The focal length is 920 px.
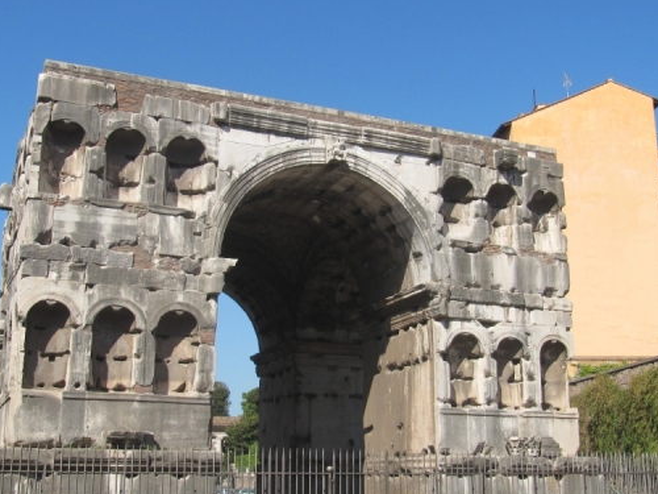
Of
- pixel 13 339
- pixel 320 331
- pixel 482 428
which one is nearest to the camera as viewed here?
pixel 13 339

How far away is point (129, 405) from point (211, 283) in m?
2.12

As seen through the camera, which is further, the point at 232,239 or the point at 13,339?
the point at 232,239

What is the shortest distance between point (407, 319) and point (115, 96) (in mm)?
6092

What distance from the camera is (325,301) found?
64.2ft

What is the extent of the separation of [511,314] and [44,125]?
8149mm

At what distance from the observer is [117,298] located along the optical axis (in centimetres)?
1301

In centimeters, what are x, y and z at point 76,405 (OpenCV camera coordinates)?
(-342, 214, 1241)

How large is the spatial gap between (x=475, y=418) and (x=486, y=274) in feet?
8.19

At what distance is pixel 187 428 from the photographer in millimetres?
12896

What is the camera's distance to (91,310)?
12.8 meters

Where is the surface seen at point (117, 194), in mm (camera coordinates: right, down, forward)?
(-3179, -791, 13845)

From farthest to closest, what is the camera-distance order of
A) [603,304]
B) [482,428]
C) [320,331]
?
[603,304], [320,331], [482,428]

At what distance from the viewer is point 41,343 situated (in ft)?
41.9

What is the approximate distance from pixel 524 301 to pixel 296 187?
14.5ft

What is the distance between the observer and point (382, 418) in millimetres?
16356

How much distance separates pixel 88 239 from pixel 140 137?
1.83 m

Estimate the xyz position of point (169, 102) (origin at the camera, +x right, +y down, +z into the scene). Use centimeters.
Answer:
(-245, -222, 1415)

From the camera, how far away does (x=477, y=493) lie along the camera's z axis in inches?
548

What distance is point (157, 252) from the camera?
1348 cm

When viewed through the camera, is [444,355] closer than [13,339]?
No

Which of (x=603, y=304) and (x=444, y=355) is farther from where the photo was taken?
(x=603, y=304)

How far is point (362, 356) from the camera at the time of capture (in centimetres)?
1781
